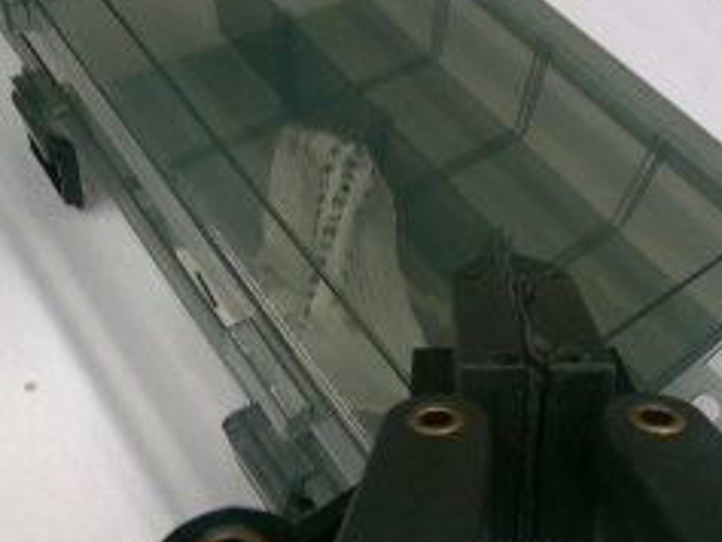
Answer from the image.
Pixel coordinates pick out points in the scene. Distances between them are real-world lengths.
Straight-line distance, pixel x=528, y=89 to pixel x=525, y=366: 6 inches.
Measured from the camera, pixel x=105, y=235 is 8 inches away.
The vector from pixel x=622, y=239 to pixel x=495, y=318 has a length of 5 inches.
